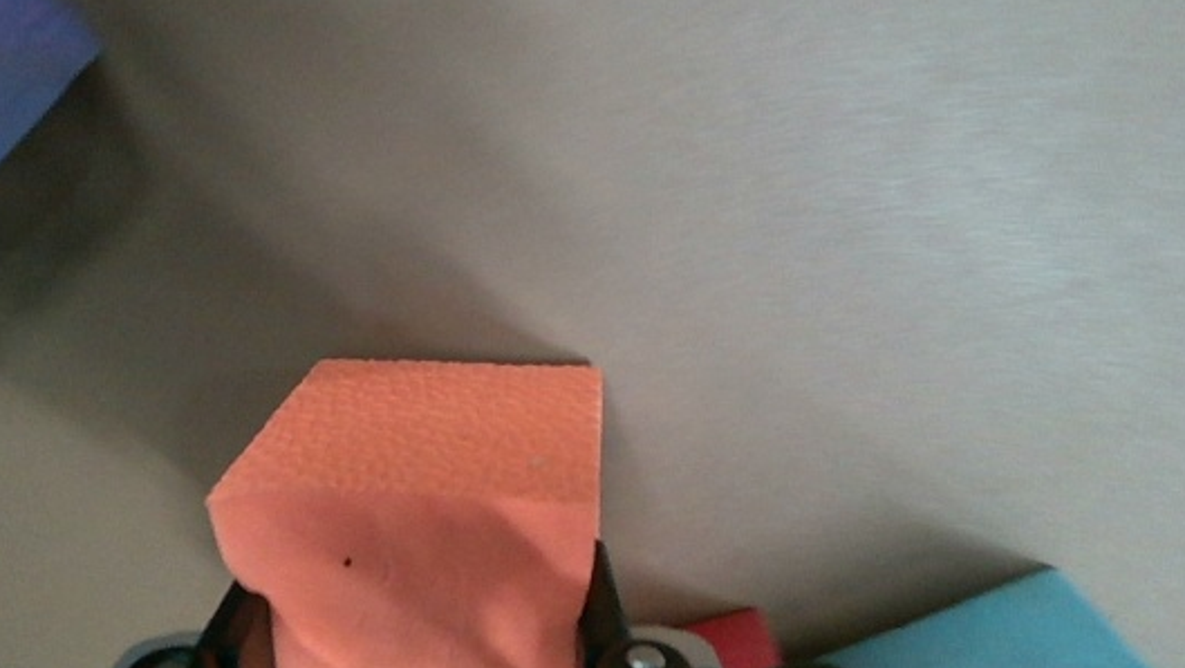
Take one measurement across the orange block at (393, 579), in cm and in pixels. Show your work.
Physical size ~ 5.3 cm
Opposite edges: (238, 579), (588, 579)
Apparent size = 588 - 238 = 350 px
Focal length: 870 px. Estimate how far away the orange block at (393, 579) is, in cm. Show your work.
Distance from the camera = focal length * physical size / apparent size = 870 * 5.3 / 350 = 13.2 cm
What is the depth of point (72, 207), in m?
0.184
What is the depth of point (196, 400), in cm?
19.1
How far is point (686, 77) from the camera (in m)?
0.166
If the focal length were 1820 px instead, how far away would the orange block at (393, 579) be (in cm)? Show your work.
Distance from the camera = focal length * physical size / apparent size = 1820 * 5.3 / 350 = 27.6 cm
